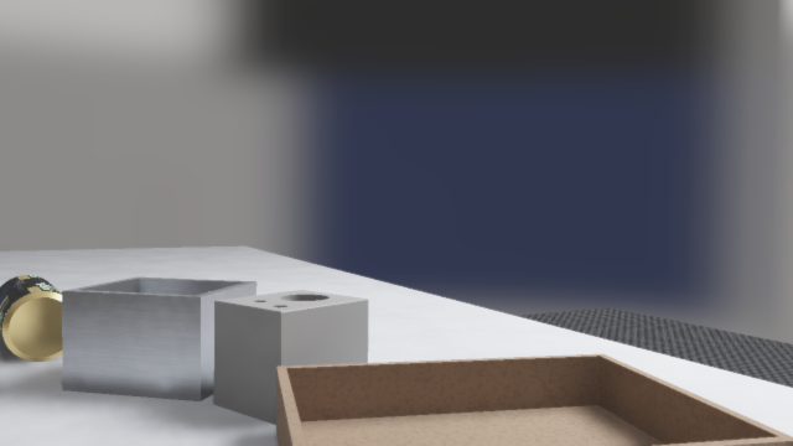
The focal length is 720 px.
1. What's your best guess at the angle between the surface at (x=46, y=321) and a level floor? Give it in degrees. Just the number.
90
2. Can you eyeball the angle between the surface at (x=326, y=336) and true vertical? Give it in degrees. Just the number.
0
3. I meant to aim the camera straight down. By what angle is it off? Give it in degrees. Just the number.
88
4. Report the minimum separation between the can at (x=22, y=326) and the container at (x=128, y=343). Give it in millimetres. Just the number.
49
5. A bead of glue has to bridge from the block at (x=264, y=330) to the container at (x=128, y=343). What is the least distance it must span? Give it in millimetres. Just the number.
12
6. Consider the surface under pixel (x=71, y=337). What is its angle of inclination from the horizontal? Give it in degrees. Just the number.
90
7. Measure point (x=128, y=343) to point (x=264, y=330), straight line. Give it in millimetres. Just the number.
107
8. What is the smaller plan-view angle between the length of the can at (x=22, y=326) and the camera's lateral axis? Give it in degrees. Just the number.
58
